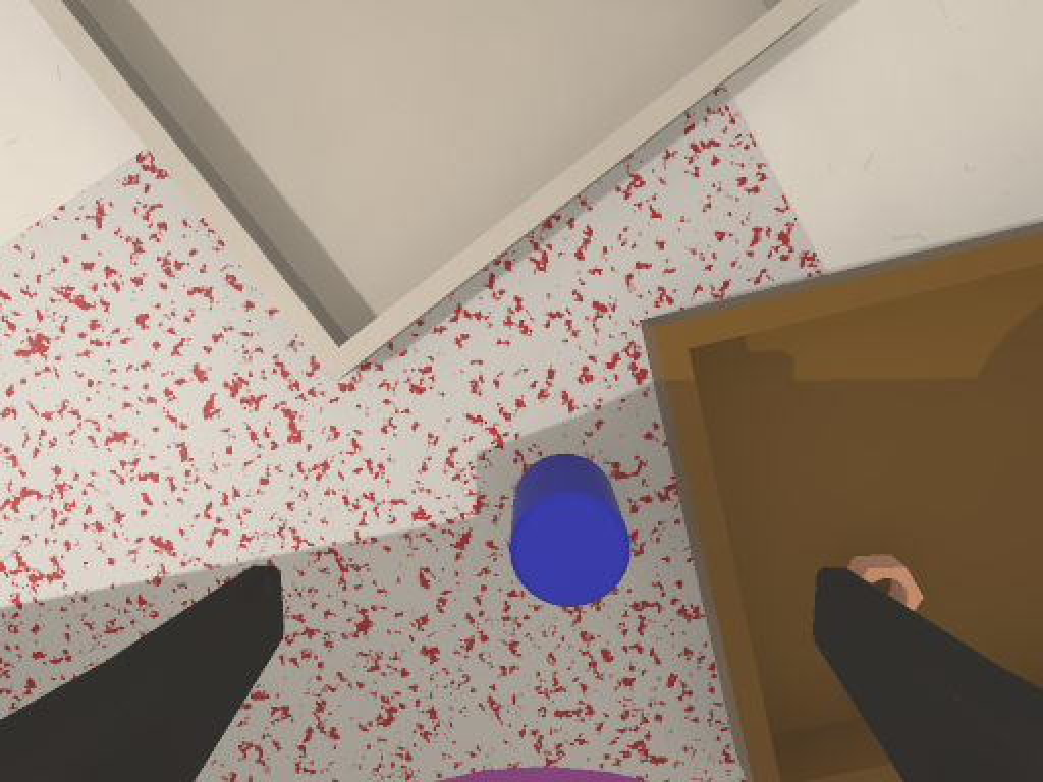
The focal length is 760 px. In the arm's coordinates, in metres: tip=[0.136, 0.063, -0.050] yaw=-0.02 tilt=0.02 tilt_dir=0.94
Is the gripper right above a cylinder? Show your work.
Cylinder: at (567, 532)
Spot straight below the gripper: (544, 568)
Gap right in the picture ≈ 0.005 m
Gap up in the picture ≈ 0.008 m
Picture right, in the arm's axes = (cos(yaw), sin(yaw)) = (cos(-0.02), sin(-0.02)) = (1.000, -0.020)
Picture up, in the arm's axes = (-sin(yaw), cos(yaw)) = (0.020, 1.000)
Move = gap right · picture right + gap up · picture up = 0.005 · (1.000, -0.020) + 0.008 · (0.020, 1.000) = (0.005, 0.008) m
Goal = tip + move = (0.136, 0.063) + (0.005, 0.008) = (0.141, 0.071) m
Distance to move = √(0.005² + 0.008²) = 0.009 m
Lined up (within 0.02 m)? 0.009 < 0.02, so yes
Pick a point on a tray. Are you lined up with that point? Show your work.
Tray: at (858, 475)
Spot straight below the gripper: (544, 568)
Gap right in the picture ≈ 0.081 m
Gap up in the picture ≈ 0.011 m
Picture right, in the arm's axes = (cos(yaw), sin(yaw)) = (cos(-0.02), sin(-0.02)) = (1.000, -0.020)
Picture up, in the arm's axes = (-sin(yaw), cos(yaw)) = (0.020, 1.000)
Move = gap right · picture right + gap up · picture up = 0.081 · (1.000, -0.020) + 0.011 · (0.020, 1.000) = (0.081, 0.009) m
Goal = tip + move = (0.136, 0.063) + (0.081, 0.009) = (0.217, 0.072) m
Distance to move = √(0.081² + 0.009²) = 0.081 m
Lined up (within 0.02 m)? 0.081 ≥ 0.02, so no
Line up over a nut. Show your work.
Nut: at (889, 569)
Spot straight below the gripper: (544, 568)
Gap right in the picture ≈ 0.086 m
Gap up in the picture ≈ -0.010 m
Picture right, in the arm's axes = (cos(yaw), sin(yaw)) = (cos(-0.02), sin(-0.02)) = (1.000, -0.020)
Picture up, in the arm's axes = (-sin(yaw), cos(yaw)) = (0.020, 1.000)
Move = gap right · picture right + gap up · picture up = 0.086 · (1.000, -0.020) + (-0.010) · (0.020, 1.000) = (0.086, -0.012) m
Goal = tip + move = (0.136, 0.063) + (0.086, -0.012) = (0.222, 0.051) m
Distance to move = √(0.086² + (-0.012)²) = 0.087 m
Lined up before the move (within 0.02 m)? 0.087 ≥ 0.02, so no
